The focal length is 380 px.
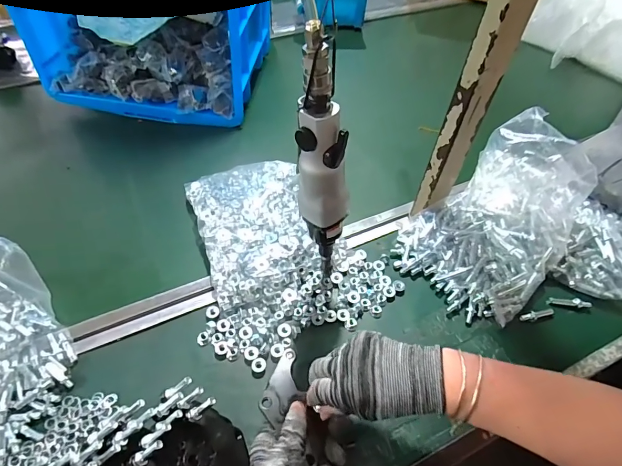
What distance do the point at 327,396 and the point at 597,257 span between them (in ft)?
1.425

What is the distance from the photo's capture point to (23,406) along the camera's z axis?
414mm

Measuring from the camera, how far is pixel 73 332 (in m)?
0.466

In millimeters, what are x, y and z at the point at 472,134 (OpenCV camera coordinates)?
(196, -120, 467)

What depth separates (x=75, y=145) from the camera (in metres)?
0.708

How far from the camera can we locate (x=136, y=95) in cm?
71.5

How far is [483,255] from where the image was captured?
525 millimetres

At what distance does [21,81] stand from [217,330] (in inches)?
32.12

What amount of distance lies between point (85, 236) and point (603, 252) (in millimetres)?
726

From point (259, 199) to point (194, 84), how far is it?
33.5 cm

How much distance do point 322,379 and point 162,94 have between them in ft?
2.015

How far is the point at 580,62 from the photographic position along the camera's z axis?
3.075 feet

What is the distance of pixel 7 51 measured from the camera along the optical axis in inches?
32.88

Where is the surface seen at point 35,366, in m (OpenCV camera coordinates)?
(-0.311, 0.151, 0.434)

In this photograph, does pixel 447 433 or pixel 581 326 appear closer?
pixel 447 433

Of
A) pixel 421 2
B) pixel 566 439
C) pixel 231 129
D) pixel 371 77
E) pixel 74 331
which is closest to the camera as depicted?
pixel 566 439

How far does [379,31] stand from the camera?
3.378 ft

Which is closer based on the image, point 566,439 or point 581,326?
point 566,439

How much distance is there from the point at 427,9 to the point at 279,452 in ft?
3.951

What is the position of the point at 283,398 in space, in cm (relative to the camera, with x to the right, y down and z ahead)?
(-2.8, 17.2, 40.0)

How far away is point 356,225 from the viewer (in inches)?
23.56

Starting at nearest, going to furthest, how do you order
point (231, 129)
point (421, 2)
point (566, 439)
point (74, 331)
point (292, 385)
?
1. point (566, 439)
2. point (292, 385)
3. point (74, 331)
4. point (231, 129)
5. point (421, 2)
